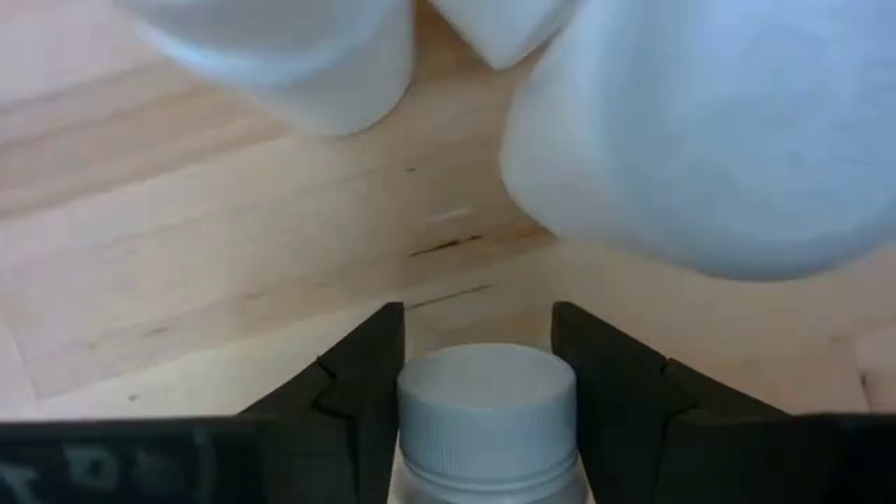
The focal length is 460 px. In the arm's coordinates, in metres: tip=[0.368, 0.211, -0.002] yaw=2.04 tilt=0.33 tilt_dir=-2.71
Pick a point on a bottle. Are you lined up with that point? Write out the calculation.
Bottle: at (487, 406)
Spot straight below the gripper: (487, 329)
Offset right in the image ≈ -0.003 m
Offset up in the image ≈ -0.006 m
Image right, in the arm's axes = (cos(yaw), sin(yaw)) = (cos(2.04), sin(2.04)) = (-0.452, 0.892)
Image up, in the arm's axes = (-sin(yaw), cos(yaw)) = (-0.892, -0.452)
Move = offset right × image right + offset up × image up = -0.003 × (-0.452, 0.892) + (-0.006) × (-0.892, -0.452) = (0.007, 0.000) m
New position = tip + move = (0.368, 0.211) + (0.007, 0.000) = (0.375, 0.211) m
Distance to move = √(0.007² + 0.000²) = 0.007 m
Lined up (within 0.02 m)? 0.007 < 0.02, so yes
